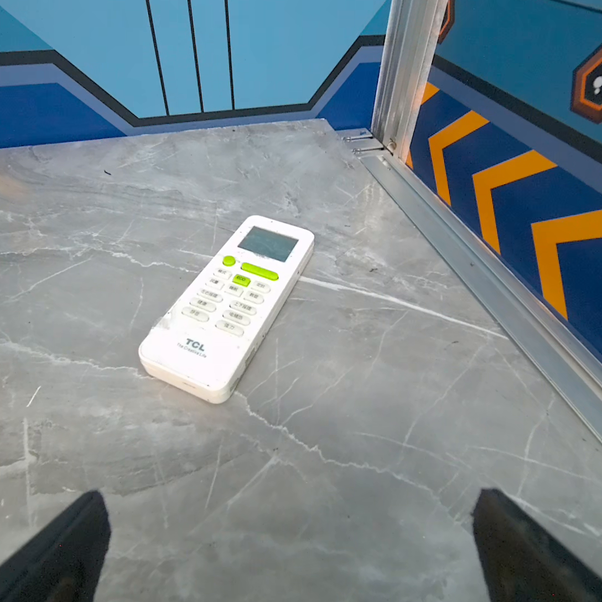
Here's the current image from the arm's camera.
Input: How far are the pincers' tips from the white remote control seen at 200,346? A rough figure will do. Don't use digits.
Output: thirteen centimetres
